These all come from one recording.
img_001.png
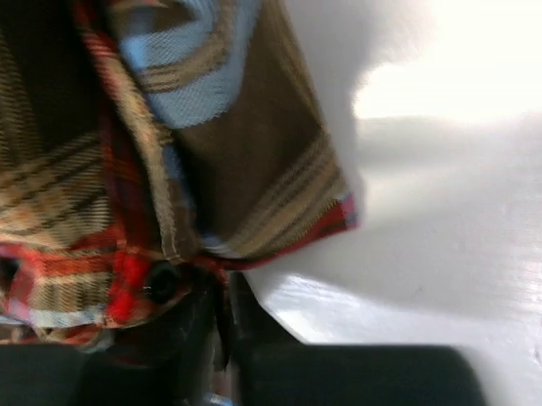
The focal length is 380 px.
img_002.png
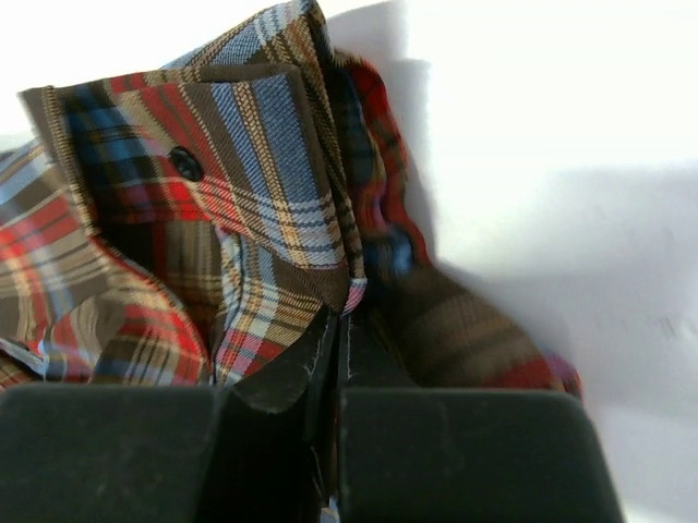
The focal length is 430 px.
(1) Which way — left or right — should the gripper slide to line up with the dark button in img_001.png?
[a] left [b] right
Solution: [a]
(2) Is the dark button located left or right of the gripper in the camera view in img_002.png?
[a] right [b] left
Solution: [b]
